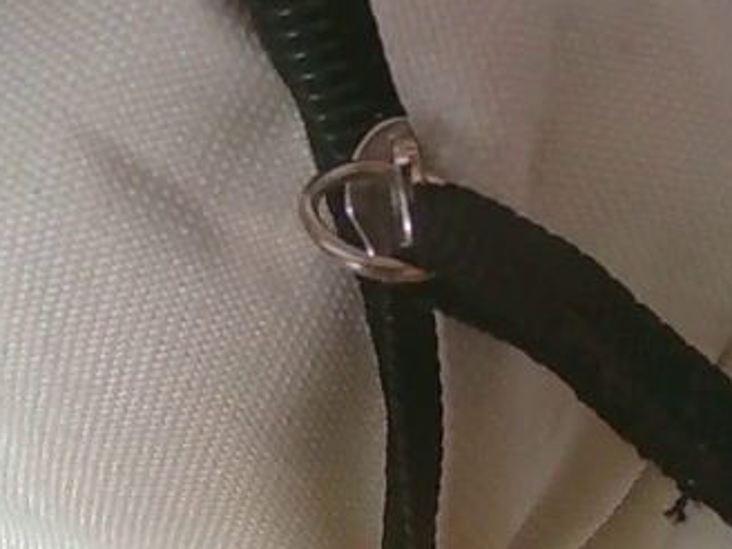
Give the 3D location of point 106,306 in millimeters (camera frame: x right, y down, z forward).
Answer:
(-25, 3, 88)

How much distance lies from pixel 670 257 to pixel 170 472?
0.184 feet

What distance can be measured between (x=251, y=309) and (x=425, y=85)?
26mm

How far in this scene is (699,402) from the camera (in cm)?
7.4

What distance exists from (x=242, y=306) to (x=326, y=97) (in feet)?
0.070

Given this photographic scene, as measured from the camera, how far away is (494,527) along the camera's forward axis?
3.09 inches

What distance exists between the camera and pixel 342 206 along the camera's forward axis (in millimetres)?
78

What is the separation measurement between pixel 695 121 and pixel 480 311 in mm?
34

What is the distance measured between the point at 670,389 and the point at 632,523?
0.036 m

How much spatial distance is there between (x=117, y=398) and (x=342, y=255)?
0.030 meters

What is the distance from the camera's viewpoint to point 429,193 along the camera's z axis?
0.074 meters

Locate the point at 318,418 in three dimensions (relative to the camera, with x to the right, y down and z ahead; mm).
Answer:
(-5, 14, 87)

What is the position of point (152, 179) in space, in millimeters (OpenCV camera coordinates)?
(-20, -9, 85)

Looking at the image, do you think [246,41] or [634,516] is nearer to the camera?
[246,41]

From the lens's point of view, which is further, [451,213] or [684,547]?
[684,547]

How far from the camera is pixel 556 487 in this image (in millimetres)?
89

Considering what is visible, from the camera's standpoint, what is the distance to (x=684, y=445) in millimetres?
74

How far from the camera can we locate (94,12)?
84 mm

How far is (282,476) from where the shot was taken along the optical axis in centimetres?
8.9

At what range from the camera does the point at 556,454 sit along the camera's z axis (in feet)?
0.278
